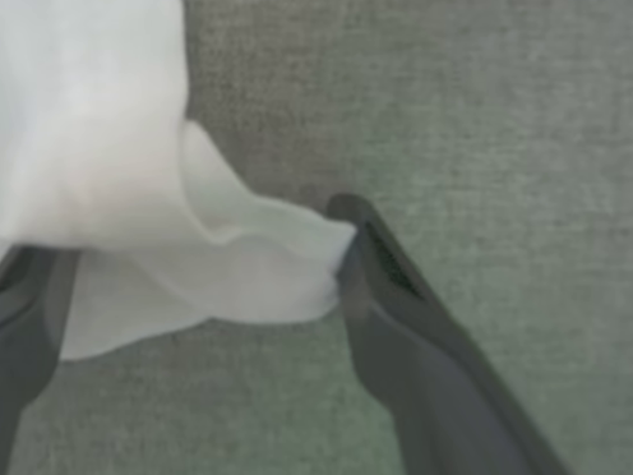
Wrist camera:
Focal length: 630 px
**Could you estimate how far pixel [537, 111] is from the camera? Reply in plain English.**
The camera sees pixel [537, 111] at a depth of 11.3 cm.

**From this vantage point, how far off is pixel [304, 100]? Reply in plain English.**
In this image, the depth of pixel [304, 100] is roughly 10.3 cm.

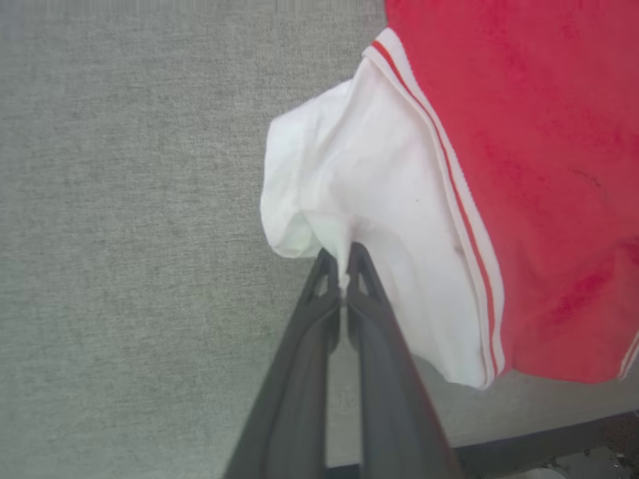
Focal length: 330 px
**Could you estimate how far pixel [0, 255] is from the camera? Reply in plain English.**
The camera sees pixel [0, 255] at a depth of 15.1 cm.

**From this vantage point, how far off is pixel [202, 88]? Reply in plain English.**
In this image, the depth of pixel [202, 88] is roughly 15.2 cm.

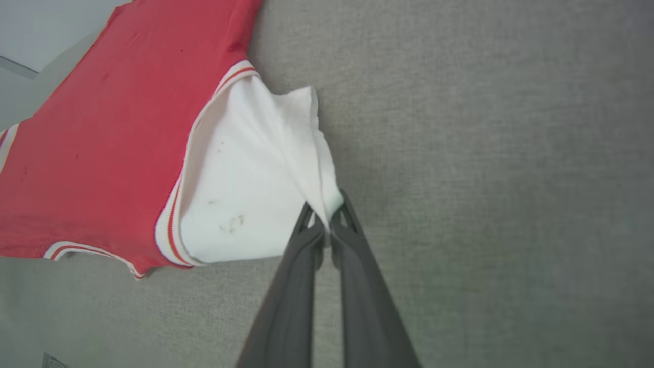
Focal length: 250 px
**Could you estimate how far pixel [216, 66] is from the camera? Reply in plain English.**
The camera sees pixel [216, 66] at a depth of 20.4 cm.

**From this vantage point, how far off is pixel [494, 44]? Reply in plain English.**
In this image, the depth of pixel [494, 44] is roughly 14.4 cm.

